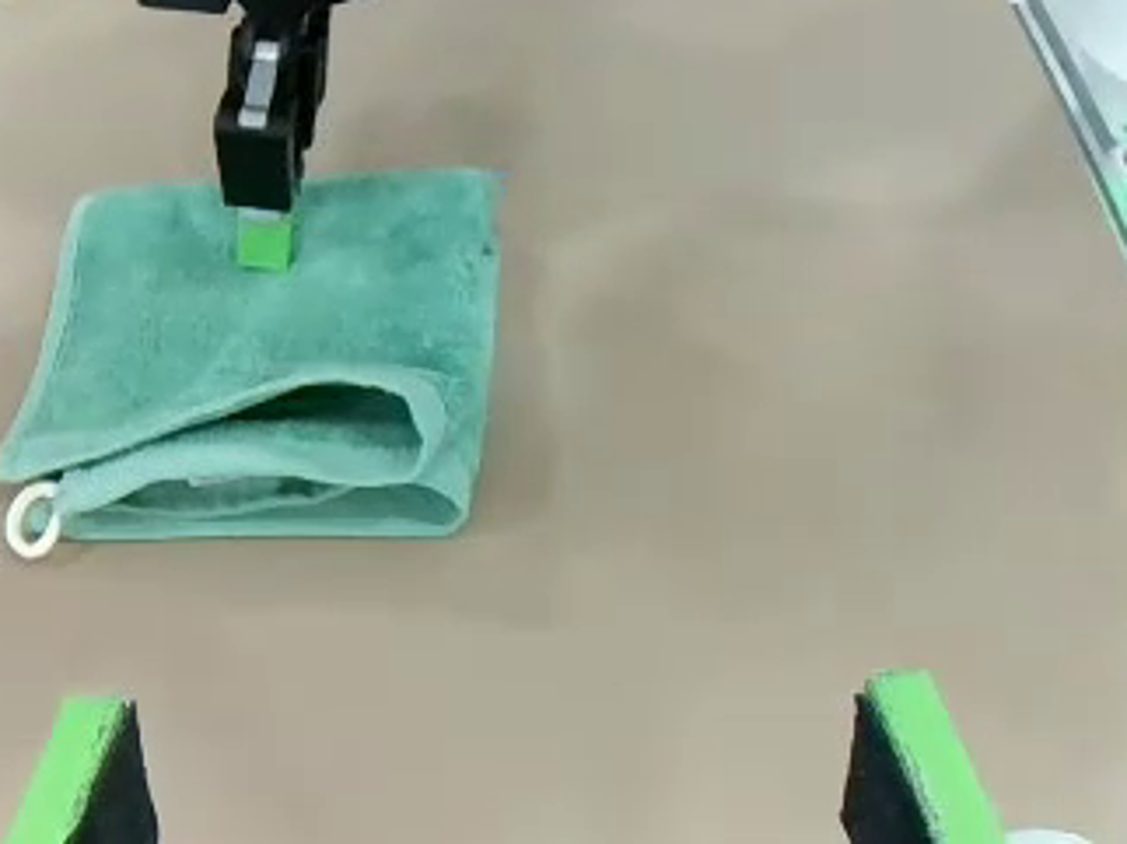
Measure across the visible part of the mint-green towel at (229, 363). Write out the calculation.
Actual span ≈ 19.3 cm
Edge pixels: (35, 373), (493, 350)
Span in pixels = sqrt((493 - 35)^2 + (373 - 350)^2) = 459 px
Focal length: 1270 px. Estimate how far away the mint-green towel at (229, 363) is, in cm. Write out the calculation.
Depth = focal length * actual span / span in pixels = 1270 * 19.3 / 459 = 53.4 cm
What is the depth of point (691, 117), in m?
0.606
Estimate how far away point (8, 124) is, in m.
0.625
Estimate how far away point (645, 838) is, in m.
0.388
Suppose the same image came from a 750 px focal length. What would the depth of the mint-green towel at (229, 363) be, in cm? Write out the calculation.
Depth = focal length * actual span / span in pixels = 750 * 19.3 / 459 = 31.5 cm
